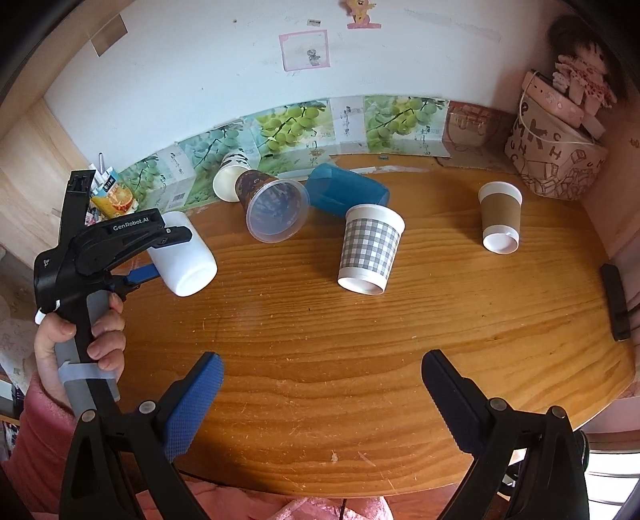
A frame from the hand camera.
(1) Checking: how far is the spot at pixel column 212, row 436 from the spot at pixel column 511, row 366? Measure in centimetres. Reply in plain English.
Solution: Around 37.3 cm.
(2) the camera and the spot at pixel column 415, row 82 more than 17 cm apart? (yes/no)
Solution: yes
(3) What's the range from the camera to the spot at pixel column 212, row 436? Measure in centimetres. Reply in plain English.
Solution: 23.6 cm from the camera.
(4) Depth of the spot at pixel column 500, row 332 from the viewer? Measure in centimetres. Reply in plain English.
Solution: Approximately 24.1 cm.
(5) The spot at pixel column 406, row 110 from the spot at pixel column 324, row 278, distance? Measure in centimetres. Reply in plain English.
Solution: My estimate is 33.5 cm.
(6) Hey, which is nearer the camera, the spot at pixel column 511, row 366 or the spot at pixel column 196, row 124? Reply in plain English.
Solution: I'd say the spot at pixel column 511, row 366.
